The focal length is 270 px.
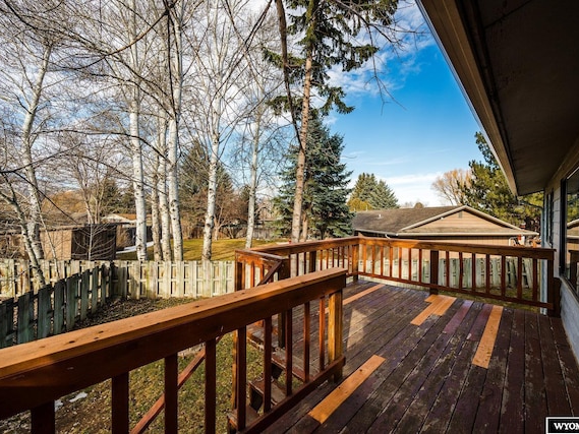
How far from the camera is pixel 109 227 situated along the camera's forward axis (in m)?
10.7

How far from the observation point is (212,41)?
7.64 m

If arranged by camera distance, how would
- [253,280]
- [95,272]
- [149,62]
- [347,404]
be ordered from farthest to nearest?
[149,62] → [95,272] → [253,280] → [347,404]

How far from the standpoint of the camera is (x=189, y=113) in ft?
22.1

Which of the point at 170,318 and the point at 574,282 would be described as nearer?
the point at 170,318

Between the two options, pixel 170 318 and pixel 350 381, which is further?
pixel 350 381

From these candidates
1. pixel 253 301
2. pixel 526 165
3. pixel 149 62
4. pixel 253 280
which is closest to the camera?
pixel 253 301

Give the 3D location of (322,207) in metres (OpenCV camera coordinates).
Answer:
(1.75, -0.49, 14.23)

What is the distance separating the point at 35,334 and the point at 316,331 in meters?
4.67

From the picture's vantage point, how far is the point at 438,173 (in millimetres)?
34648

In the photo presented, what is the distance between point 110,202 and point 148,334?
10349 mm

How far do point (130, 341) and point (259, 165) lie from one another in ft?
34.6

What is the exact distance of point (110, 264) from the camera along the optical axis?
262 inches

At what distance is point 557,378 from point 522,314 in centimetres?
148

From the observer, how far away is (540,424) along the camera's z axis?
65.6 inches

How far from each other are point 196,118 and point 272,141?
290cm

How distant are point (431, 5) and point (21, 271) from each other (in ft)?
30.0

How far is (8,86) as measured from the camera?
17.9 ft

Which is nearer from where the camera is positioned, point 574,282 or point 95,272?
point 574,282

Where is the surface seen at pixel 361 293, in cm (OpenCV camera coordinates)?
(117, 123, 431)

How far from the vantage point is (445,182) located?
33.6 metres

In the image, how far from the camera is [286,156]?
8.58 meters

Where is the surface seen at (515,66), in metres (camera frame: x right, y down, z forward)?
(1.26, -0.84, 1.46)
